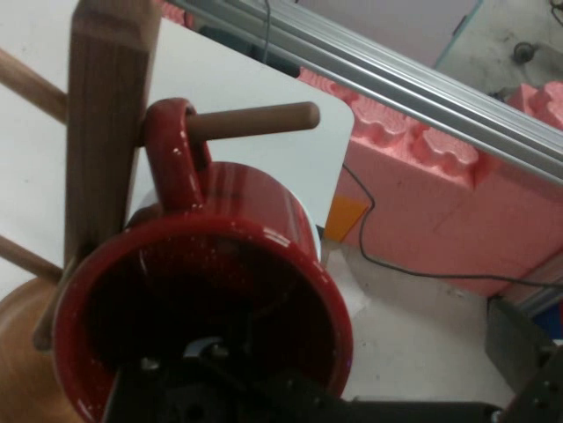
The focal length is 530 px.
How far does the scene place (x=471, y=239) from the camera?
1.133 metres

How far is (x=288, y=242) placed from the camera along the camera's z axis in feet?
0.553

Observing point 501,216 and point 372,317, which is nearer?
point 501,216

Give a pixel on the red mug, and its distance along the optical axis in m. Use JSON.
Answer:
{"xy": [202, 299], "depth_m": 0.263}

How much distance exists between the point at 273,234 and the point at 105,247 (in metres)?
0.052

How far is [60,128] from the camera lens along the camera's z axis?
0.504m

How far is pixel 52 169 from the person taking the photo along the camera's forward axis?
0.476 metres

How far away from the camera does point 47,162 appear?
0.478 metres

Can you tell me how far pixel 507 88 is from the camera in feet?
6.098

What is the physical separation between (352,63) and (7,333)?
62.7cm

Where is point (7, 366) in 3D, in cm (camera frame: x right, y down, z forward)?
(-18.7, 10.6, 36.6)

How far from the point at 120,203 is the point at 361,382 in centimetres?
98.5

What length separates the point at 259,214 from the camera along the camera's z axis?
0.180 m

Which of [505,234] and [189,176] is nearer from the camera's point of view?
[189,176]

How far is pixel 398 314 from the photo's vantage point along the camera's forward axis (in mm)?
1214

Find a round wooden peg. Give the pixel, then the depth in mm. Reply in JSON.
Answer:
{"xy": [255, 122], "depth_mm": 180}

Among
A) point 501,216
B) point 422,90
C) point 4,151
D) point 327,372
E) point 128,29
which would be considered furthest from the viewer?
point 501,216

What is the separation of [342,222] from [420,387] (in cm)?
38.4

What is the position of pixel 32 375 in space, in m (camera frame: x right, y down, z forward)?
(-0.171, 0.113, 0.368)
